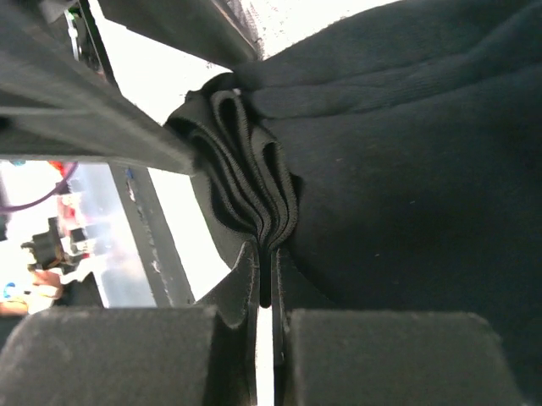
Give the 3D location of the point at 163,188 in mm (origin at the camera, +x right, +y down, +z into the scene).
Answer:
(-85, -15, 264)

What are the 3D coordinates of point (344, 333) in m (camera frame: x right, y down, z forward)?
(0.007, 0.013, 0.033)

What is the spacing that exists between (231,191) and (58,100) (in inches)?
2.63

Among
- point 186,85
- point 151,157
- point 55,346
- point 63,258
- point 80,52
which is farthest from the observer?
point 63,258

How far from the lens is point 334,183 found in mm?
116

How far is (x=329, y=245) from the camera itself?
4.88 inches

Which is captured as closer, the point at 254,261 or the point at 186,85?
the point at 254,261

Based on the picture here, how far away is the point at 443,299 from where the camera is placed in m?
0.100

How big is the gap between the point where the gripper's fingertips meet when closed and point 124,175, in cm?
25.3

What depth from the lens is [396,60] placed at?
0.309ft

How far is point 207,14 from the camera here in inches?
4.96

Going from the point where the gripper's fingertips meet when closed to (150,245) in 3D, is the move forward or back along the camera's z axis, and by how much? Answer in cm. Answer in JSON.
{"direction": "forward", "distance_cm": 18.0}

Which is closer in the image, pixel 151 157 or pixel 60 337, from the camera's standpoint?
pixel 60 337

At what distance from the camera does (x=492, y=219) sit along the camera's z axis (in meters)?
0.086

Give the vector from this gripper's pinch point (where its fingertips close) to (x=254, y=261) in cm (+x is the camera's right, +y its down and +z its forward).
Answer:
(-0.4, 0.0, -3.4)

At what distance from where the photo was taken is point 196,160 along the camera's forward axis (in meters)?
0.113

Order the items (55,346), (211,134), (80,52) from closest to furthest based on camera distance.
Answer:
(55,346)
(211,134)
(80,52)

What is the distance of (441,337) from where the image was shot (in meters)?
0.033

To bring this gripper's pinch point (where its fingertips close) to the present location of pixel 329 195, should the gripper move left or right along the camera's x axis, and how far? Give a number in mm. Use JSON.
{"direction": "right", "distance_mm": 22}

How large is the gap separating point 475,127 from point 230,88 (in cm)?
9.4

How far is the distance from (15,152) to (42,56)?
4.8 cm

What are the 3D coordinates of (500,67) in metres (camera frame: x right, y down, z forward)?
(0.054, -0.033, 0.078)

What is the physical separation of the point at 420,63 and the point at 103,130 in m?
0.095

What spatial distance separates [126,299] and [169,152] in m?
0.459

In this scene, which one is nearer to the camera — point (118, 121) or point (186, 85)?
point (118, 121)

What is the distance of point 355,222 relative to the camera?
115 mm
